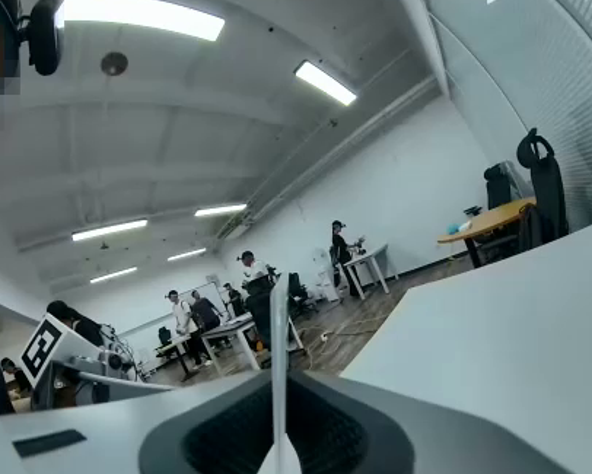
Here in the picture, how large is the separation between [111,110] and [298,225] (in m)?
4.737

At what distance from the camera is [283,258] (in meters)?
6.627

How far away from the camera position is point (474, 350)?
0.336 metres

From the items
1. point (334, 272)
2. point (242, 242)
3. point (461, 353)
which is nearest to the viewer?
point (461, 353)

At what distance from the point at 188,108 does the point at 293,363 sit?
160.35 inches

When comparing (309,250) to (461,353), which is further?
(309,250)

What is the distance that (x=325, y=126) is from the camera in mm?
3933

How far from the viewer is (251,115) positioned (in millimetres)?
3855

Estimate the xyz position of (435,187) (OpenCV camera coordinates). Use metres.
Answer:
(2.582, -0.975, 3.758)

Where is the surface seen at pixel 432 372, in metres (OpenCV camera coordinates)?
(0.273, 0.259, 0.346)

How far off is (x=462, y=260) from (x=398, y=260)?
129.7 cm

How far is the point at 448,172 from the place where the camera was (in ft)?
11.598

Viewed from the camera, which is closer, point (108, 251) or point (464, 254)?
point (464, 254)

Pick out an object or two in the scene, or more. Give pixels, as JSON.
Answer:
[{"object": "card", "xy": [279, 363]}]

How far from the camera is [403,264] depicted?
438.0 cm

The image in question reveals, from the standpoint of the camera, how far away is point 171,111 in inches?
114.96

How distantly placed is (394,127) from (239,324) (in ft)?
14.677

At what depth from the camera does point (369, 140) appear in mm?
4436
